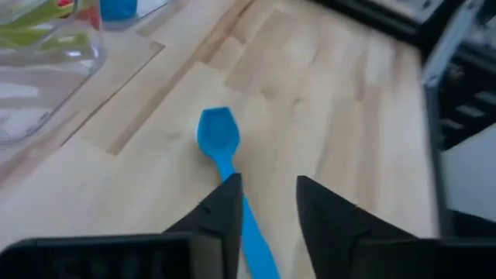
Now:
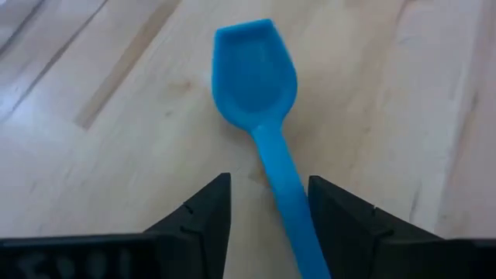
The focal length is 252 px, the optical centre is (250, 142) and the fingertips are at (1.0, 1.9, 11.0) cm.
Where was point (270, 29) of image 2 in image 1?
[227, 111]
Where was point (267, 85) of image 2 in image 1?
[224, 137]
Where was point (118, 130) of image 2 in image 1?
[135, 157]
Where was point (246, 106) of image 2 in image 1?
[214, 145]
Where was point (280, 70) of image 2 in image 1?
[231, 130]
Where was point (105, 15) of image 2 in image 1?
[127, 90]
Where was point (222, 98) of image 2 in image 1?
[203, 141]
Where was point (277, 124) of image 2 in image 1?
[228, 156]
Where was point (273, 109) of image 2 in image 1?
[227, 149]
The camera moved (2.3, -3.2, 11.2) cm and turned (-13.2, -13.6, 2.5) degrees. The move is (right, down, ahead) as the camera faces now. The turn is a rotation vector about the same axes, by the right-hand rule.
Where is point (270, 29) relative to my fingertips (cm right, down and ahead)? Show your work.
In image 1: (227, 111)
Lens distortion: small, but there's too little parallax to triangulate reliably
Depth by eye ~ 11.5 cm
Right of the camera = (x - centre x) * depth / focal length = (270 - 250) * 11.5 / 252 = 0.9 cm
Down from the camera = (y - centre y) * depth / focal length = (29 - 142) * 11.5 / 252 = -5.2 cm
Offset = (right, down, depth) - fingertips = (0.9, -5.2, 11.5) - (1.0, 1.9, 11.0) = (-0.1, -7.1, 0.5) cm
Is that point where the fingertips would close? no
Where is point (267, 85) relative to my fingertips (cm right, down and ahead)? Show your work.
In image 1: (224, 137)
Lens distortion: small, but there's too little parallax to triangulate reliably
Depth by eye ~ 12.0 cm
Right of the camera = (x - centre x) * depth / focal length = (267 - 250) * 12.0 / 252 = 0.8 cm
Down from the camera = (y - centre y) * depth / focal length = (85 - 142) * 12.0 / 252 = -2.7 cm
Offset = (right, down, depth) - fingertips = (0.8, -2.7, 12.0) - (1.0, 1.9, 11.0) = (-0.2, -4.6, 1.0) cm
Is that point where the fingertips would close? no
